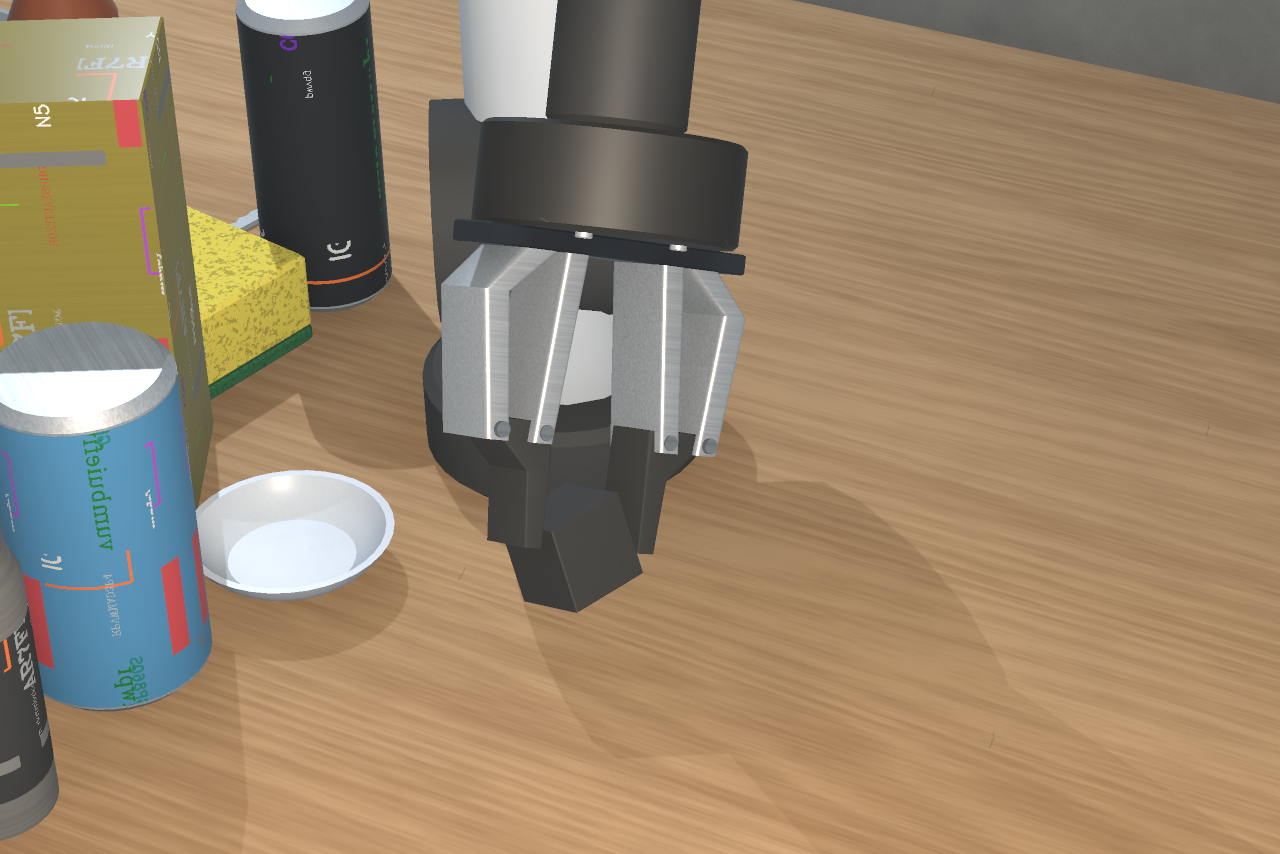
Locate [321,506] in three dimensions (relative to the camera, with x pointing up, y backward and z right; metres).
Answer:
(-0.030, -1.154, -0.119)

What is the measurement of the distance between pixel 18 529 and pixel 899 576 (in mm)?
314

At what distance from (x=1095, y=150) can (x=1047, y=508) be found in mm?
278

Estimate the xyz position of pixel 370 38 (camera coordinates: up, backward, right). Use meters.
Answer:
(0.155, -1.233, -0.107)

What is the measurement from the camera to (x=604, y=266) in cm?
111.3

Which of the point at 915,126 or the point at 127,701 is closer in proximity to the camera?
the point at 127,701

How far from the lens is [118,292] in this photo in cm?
110.4

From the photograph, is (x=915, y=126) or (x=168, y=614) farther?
(x=915, y=126)

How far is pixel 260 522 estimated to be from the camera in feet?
3.774

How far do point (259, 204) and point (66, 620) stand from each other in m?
0.276

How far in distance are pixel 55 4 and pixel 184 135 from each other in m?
0.126

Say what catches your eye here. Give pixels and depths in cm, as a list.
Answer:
- block [577,550]: 86.0 cm

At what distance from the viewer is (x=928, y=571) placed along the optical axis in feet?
3.683

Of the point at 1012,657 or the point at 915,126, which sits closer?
the point at 1012,657

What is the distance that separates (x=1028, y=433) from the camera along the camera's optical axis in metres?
1.195

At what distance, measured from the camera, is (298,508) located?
115.4 centimetres

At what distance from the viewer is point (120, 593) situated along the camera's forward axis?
3.402ft

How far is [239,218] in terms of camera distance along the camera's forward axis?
1344mm
